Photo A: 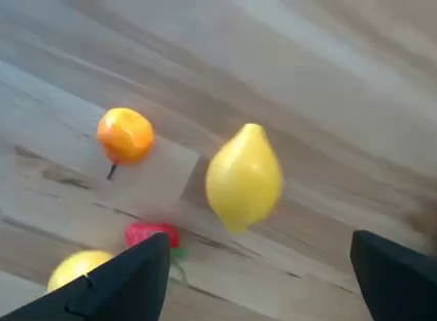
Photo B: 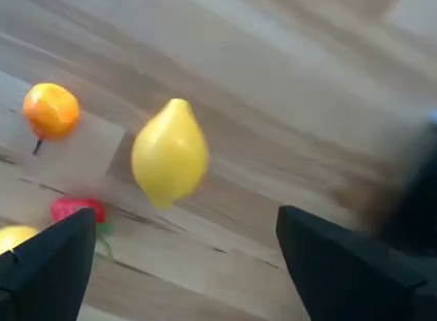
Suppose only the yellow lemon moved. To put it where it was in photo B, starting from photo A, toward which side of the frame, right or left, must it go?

left

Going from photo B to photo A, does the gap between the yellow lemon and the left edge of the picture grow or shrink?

grow

